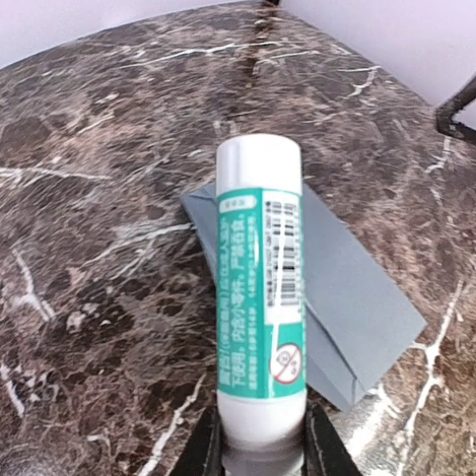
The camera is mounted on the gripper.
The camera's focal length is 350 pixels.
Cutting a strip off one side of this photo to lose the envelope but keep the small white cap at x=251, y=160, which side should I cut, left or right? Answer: right
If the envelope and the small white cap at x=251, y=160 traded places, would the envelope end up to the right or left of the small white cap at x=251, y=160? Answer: left
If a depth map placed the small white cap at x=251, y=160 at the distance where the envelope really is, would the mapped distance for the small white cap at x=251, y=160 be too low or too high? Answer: too high
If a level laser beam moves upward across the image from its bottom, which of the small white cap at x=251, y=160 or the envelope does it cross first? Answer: the envelope
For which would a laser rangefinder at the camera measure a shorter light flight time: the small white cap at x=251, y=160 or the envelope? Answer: the small white cap
